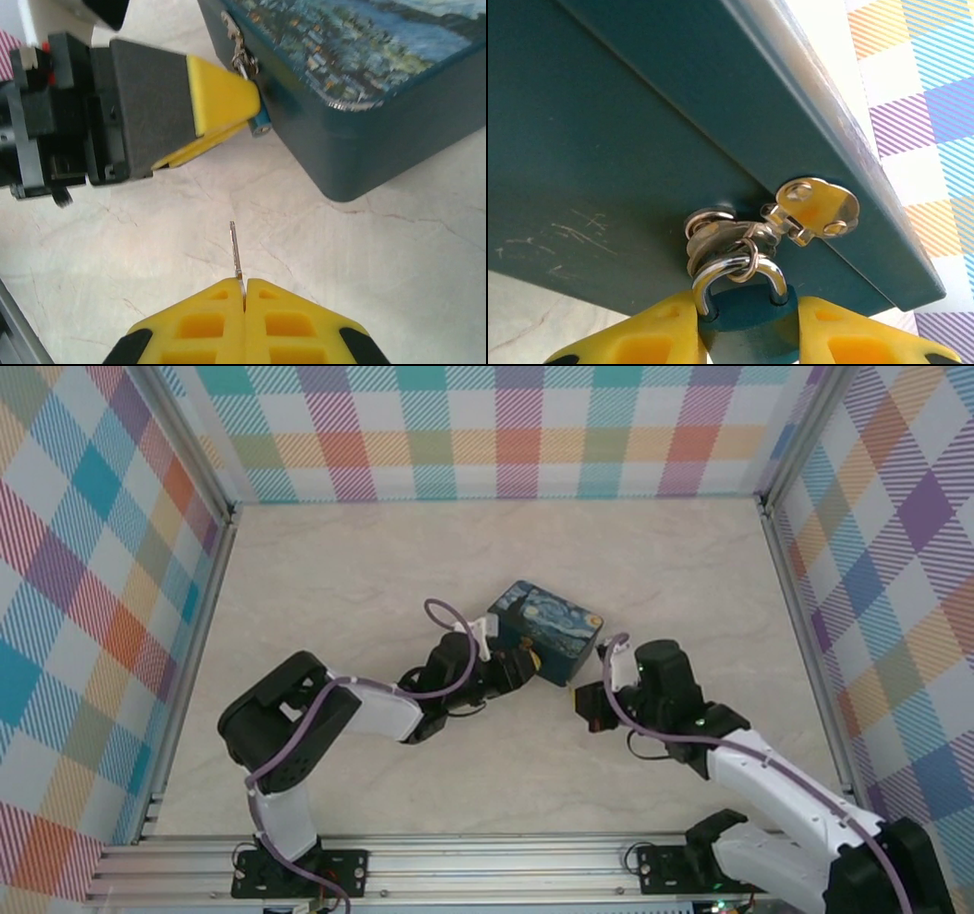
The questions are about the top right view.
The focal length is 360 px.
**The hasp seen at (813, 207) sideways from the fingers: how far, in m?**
0.012 m to the right

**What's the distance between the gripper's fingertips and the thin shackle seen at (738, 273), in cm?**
2.2 cm

